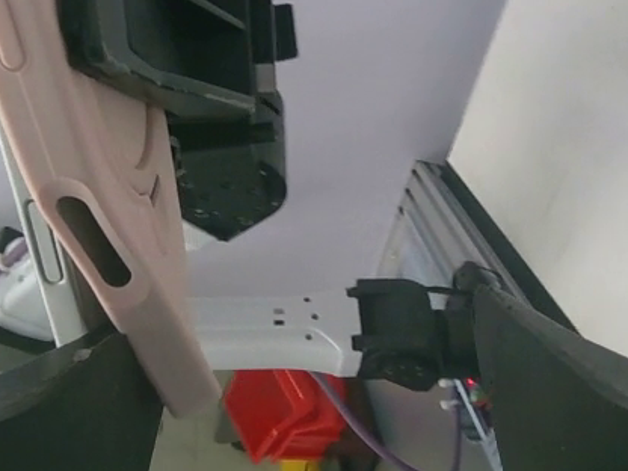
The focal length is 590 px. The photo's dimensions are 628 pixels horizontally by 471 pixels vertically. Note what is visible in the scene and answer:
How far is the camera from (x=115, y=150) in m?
0.10

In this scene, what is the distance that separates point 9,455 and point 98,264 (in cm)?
3.5

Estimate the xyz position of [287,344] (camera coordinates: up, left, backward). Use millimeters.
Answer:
(-86, 20, -463)

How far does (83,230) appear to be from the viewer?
0.10 meters

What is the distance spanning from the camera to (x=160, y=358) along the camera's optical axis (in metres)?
0.11

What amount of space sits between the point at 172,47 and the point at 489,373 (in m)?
0.10

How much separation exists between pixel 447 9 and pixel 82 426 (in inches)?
26.84

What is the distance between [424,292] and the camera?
50.3 cm

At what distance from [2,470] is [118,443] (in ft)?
0.13

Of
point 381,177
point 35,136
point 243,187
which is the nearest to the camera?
point 35,136

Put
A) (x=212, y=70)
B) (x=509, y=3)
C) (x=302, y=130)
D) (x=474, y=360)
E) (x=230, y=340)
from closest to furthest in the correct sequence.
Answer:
(x=212, y=70)
(x=230, y=340)
(x=474, y=360)
(x=509, y=3)
(x=302, y=130)

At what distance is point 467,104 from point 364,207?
213 millimetres

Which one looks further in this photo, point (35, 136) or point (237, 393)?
point (237, 393)

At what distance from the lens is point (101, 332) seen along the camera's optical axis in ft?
0.37

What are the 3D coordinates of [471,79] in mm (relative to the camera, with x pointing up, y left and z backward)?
(195, -197, -725)

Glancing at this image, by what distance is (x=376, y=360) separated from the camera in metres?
0.47

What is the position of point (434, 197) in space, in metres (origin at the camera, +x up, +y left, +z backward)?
(0.046, -0.144, -0.702)

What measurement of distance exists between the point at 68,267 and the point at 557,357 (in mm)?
84

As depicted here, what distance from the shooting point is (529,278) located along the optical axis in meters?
0.52

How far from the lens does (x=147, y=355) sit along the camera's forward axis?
11.1 cm

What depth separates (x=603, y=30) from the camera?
1.507 feet

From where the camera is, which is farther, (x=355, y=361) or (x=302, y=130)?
(x=302, y=130)

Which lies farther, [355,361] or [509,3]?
[509,3]
